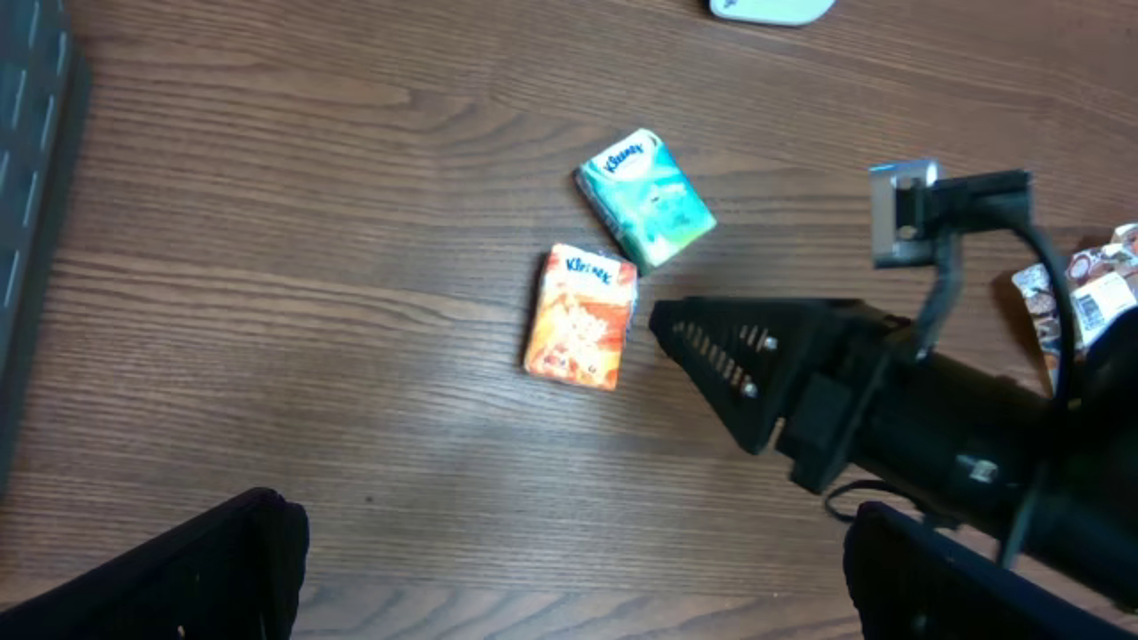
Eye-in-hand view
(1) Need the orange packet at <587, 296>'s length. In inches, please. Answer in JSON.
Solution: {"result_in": 2.9}
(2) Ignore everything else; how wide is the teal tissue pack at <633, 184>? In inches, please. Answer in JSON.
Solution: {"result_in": 2.1}
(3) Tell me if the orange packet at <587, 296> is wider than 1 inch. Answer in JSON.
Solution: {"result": true}
